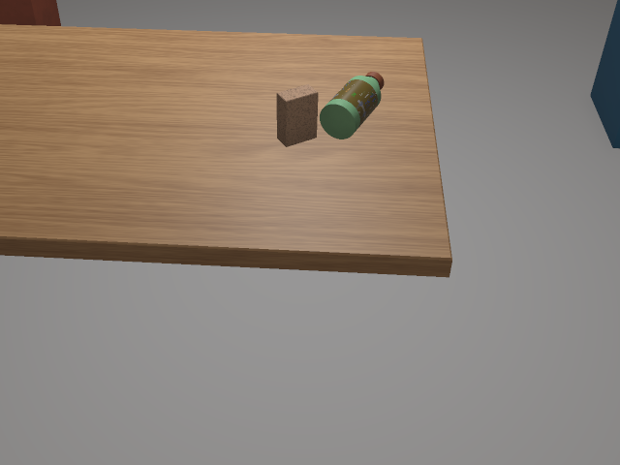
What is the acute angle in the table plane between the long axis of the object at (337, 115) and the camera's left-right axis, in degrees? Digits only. 63
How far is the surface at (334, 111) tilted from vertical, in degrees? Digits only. 0
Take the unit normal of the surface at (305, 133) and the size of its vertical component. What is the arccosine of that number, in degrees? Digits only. 90
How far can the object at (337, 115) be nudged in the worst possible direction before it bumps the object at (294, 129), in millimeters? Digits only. 8
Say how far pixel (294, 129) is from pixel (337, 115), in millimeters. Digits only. 59
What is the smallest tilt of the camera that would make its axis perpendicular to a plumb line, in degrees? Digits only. 40
